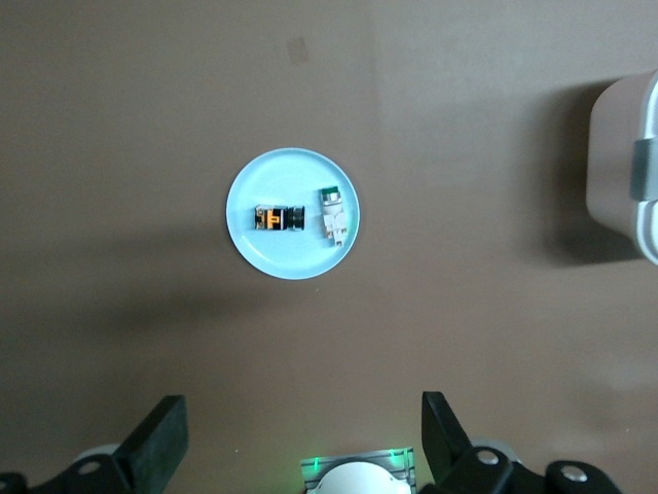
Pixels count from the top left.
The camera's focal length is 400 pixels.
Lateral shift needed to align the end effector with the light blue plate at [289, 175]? Left: 2 inches
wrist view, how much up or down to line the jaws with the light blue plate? Up: 5 inches
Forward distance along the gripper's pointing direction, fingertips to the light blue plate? 16 inches
